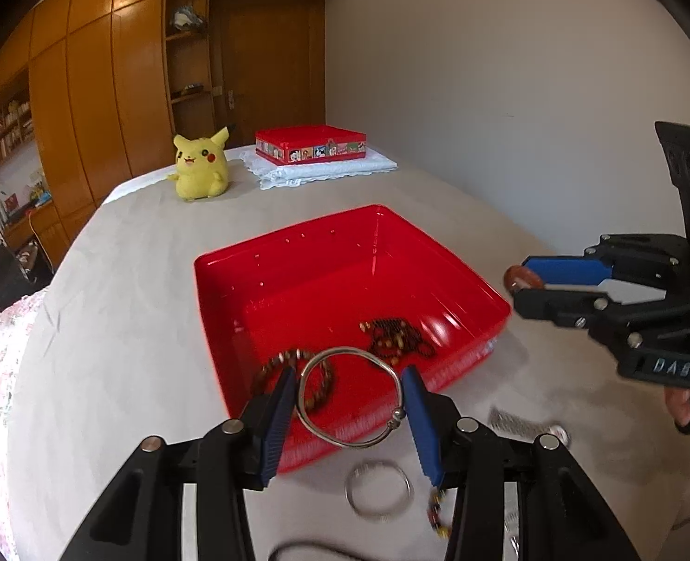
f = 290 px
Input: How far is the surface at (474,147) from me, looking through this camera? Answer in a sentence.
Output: Along the camera's viewing axis, the surface at (474,147) is 109.8 centimeters out.
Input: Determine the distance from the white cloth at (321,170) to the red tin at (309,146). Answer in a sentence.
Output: Measured in 3D, the distance from the white cloth at (321,170) to the red tin at (309,146) is 7.6 centimeters.
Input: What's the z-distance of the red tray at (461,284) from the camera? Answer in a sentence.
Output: The picture puts the red tray at (461,284) at a depth of 28.3 centimeters.
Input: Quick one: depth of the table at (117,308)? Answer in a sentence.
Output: The table at (117,308) sits 30.9 centimeters from the camera.
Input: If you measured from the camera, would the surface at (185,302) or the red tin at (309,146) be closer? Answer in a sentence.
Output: Looking at the surface at (185,302) and the red tin at (309,146), what sits nearer the lens is the surface at (185,302).
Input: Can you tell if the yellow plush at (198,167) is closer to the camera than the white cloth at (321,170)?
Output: yes
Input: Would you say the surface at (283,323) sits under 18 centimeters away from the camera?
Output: no
